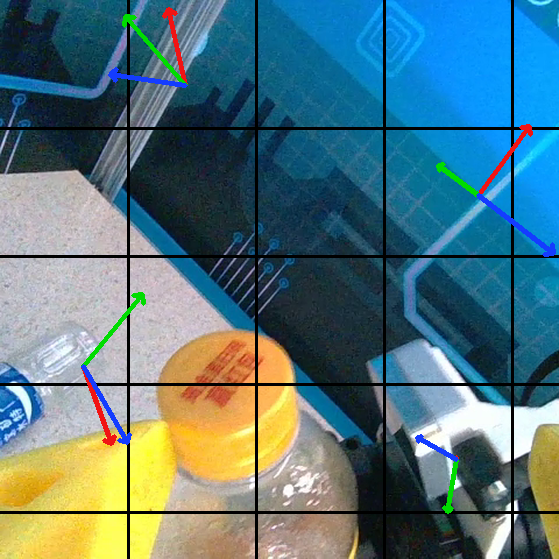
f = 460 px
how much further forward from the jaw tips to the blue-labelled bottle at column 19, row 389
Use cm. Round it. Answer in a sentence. Measured along the approach axis, the fingertips are short of the blue-labelled bottle at column 19, row 389 by 24 cm.
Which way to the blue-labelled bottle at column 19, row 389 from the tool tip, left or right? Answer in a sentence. Aligning the TCP with the blue-labelled bottle at column 19, row 389 requires a shift to the left.
